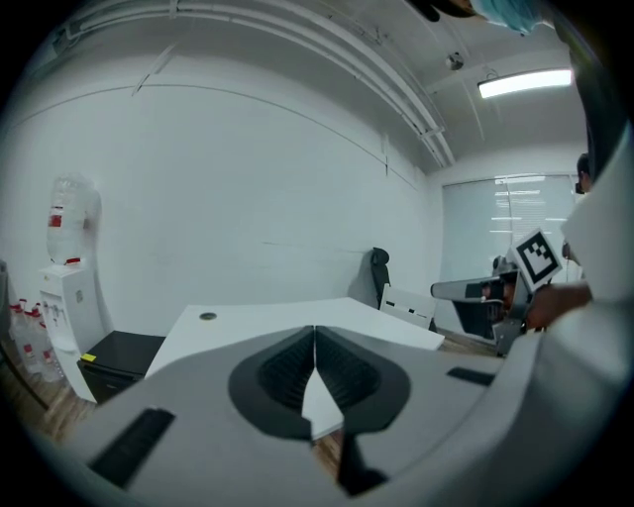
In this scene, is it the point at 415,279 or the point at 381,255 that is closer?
the point at 381,255

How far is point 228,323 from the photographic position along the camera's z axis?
461 millimetres

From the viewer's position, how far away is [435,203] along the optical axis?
2.08 m

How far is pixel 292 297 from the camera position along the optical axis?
1028mm

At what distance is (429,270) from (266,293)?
253.1 cm

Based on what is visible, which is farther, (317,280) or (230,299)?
(317,280)

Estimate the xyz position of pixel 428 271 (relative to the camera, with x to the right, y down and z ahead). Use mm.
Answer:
(1887, 302, 2161)

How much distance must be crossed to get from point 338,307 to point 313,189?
0.83 m

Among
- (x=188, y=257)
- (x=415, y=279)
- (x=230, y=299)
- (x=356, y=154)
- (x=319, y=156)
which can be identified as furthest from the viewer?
(x=415, y=279)

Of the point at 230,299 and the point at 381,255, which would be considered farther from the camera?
the point at 381,255

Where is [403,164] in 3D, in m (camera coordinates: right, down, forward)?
(1.242, -1.267, 1.761)

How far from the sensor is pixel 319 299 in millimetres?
1147

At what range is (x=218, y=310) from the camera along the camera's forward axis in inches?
21.20

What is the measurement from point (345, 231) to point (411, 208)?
1338mm

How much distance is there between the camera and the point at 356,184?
4.189 ft

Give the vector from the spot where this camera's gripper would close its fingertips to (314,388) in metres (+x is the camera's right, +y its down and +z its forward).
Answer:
(-0.012, 0.249, 0.158)

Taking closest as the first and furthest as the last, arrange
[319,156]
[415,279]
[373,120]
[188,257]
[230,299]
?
[188,257]
[230,299]
[319,156]
[373,120]
[415,279]

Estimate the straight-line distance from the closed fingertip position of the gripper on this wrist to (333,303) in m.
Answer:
0.75

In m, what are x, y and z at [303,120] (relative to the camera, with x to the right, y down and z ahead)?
(-0.100, -1.078, 0.964)

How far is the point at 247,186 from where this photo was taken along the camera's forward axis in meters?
0.82

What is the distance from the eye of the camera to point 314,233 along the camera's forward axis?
3.568 feet

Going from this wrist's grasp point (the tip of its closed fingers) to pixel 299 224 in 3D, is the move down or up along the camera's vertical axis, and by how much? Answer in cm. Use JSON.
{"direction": "up", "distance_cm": 26.0}

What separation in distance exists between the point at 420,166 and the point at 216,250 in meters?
3.14

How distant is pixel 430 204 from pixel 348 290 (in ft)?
7.34

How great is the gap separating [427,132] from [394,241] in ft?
4.99

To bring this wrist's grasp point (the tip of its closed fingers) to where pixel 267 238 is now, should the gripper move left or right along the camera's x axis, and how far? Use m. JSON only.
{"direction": "left", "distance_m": 0.312}

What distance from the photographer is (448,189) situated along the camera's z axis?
6.235 feet
